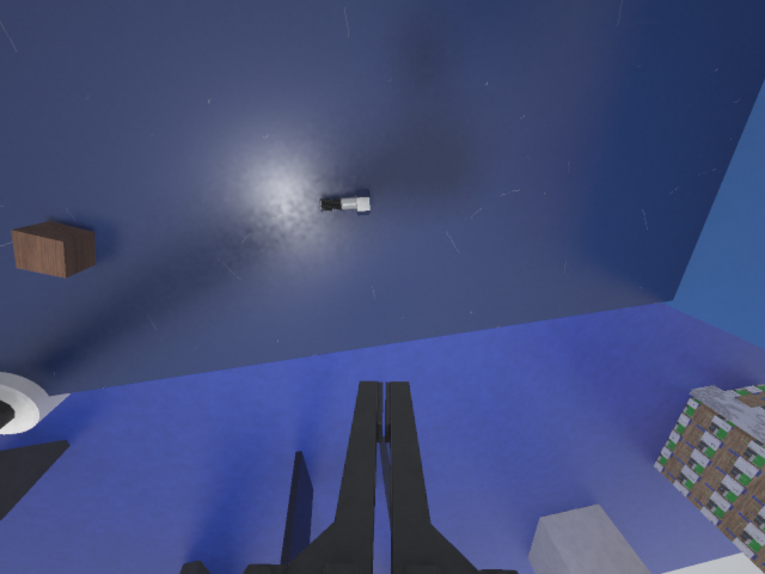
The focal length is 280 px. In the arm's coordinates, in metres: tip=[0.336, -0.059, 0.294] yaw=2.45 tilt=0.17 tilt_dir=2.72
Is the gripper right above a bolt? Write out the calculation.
Bolt: at (349, 202)
Going straight down, the gripper lands at: (350, 224)
Offset right in the image ≈ 0.000 m
Offset up in the image ≈ 0.028 m
Image right, in the arm's axes = (cos(yaw), sin(yaw)) = (cos(2.45), sin(2.45)) = (-0.770, 0.638)
Image up, in the arm's axes = (-sin(yaw), cos(yaw)) = (-0.638, -0.770)
Move = offset right × image right + offset up × image up = 0.000 × (-0.770, 0.638) + 0.028 × (-0.638, -0.770) = (-0.018, -0.022) m
Goal = tip + move = (0.336, -0.059) + (-0.018, -0.022) = (0.318, -0.081) m
Length of the move = √((-0.018)² + (-0.022)²) = 0.028 m
Lined up (within 0.02 m)? 0.028 ≥ 0.02, so no
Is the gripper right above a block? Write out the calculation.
Block: at (54, 249)
Going straight down, the gripper lands at: (350, 224)
Offset right in the image ≈ -0.286 m
Offset up in the image ≈ -0.009 m
Image right, in the arm's axes = (cos(yaw), sin(yaw)) = (cos(2.45), sin(2.45)) = (-0.770, 0.638)
Image up, in the arm's axes = (-sin(yaw), cos(yaw)) = (-0.638, -0.770)
Move = offset right × image right + offset up × image up = -0.286 × (-0.770, 0.638) + (-0.009) × (-0.638, -0.770) = (0.226, -0.176) m
Goal = tip + move = (0.336, -0.059) + (0.226, -0.176) = (0.562, -0.235) m
Length of the move = √(0.226² + (-0.176)²) = 0.286 m
Lined up (within 0.02 m)? 0.286 ≥ 0.02, so no
